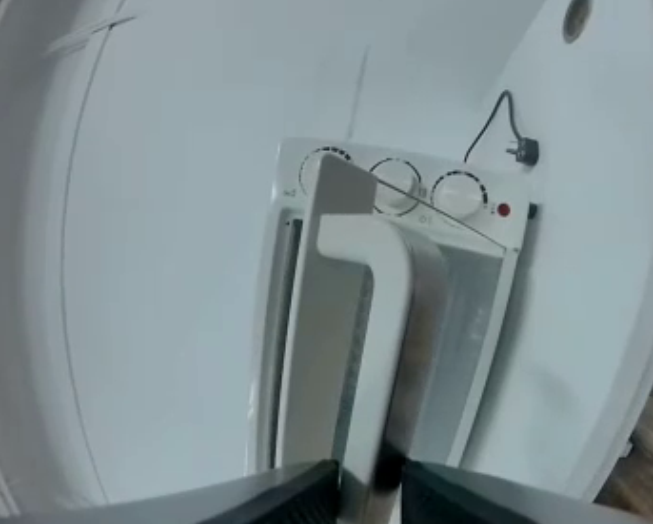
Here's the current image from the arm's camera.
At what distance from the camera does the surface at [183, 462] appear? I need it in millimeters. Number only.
871
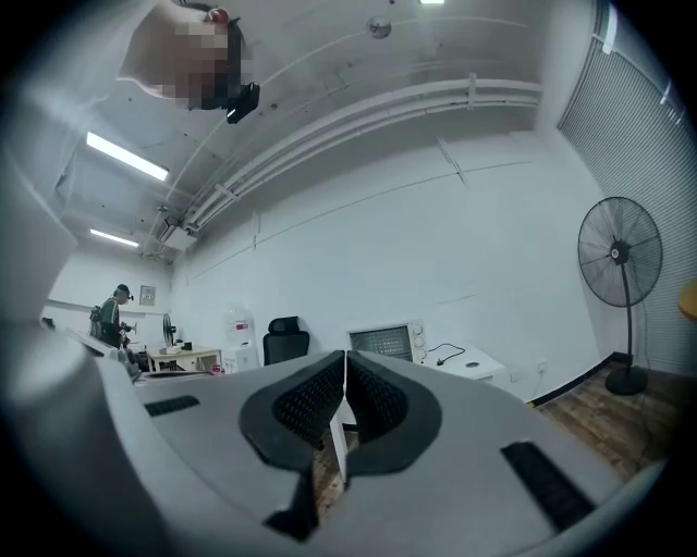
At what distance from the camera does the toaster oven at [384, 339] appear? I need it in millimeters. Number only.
984
